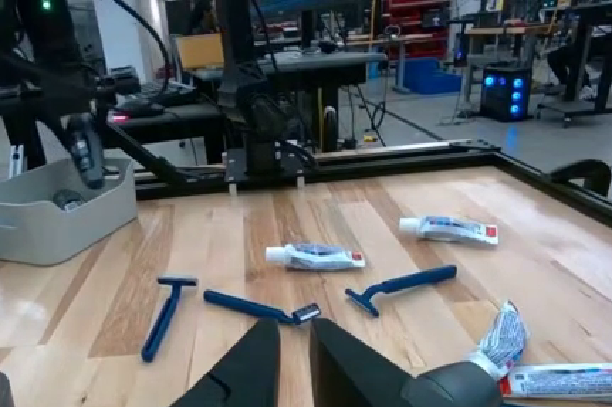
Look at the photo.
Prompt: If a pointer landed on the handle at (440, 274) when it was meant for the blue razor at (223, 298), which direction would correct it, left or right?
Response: left

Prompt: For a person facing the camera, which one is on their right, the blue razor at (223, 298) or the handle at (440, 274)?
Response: the blue razor

